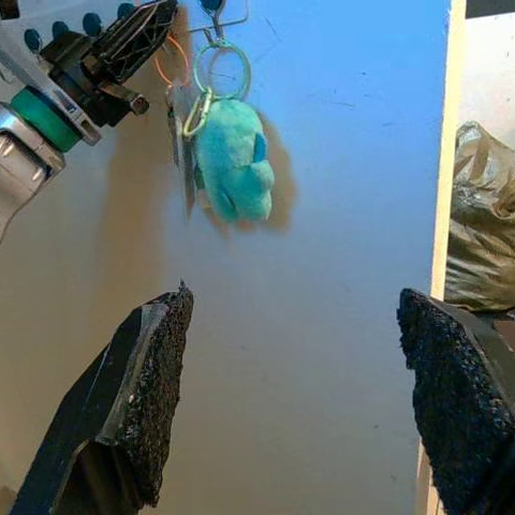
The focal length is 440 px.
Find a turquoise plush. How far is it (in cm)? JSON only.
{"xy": [237, 174], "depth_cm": 32.1}
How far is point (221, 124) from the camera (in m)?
0.323
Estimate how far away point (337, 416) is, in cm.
39.2
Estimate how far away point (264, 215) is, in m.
0.329
